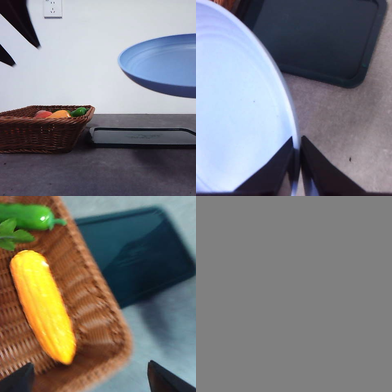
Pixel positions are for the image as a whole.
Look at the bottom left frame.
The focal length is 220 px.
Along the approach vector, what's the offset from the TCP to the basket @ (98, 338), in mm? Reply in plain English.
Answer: Depth-wise, along the approach, the basket @ (98, 338) lies in front of the fingers by 154 mm.
